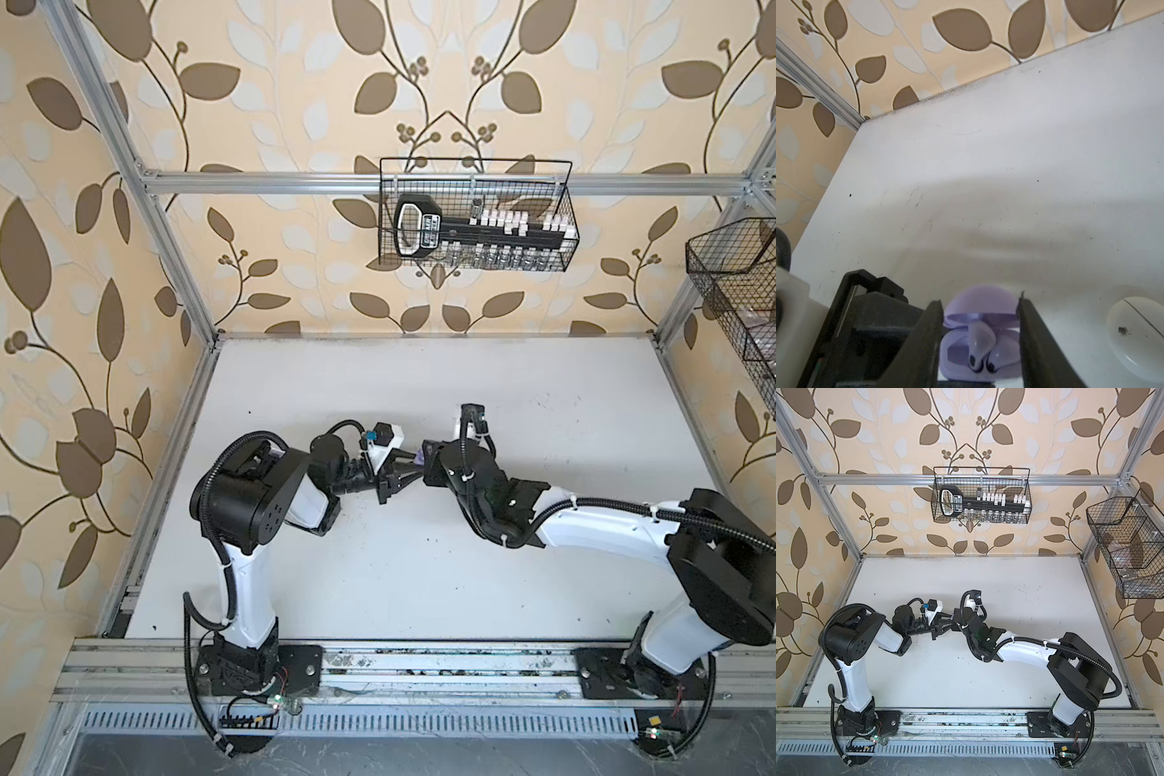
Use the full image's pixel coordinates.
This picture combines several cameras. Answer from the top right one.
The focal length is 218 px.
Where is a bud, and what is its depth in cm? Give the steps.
Location: (982, 335)
Edges: (969, 346), (994, 345)
Apparent size = √((994 − 969)² + (346 − 345)²) = 25 px
Actual size ≈ 1.3 cm
Depth = focal length × actual size / apparent size = 218 × 1.3 / 25 = 11.3 cm
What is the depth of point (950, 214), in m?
0.318
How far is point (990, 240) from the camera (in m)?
0.269
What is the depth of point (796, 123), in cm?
54.7
